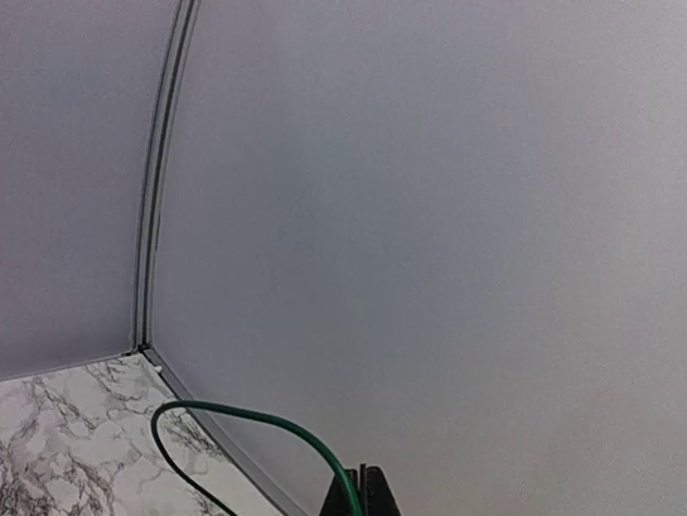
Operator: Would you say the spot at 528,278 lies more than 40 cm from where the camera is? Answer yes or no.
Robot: No.
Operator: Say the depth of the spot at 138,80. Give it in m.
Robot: 0.640 m.
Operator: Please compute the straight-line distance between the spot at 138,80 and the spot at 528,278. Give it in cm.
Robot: 66.9 cm.
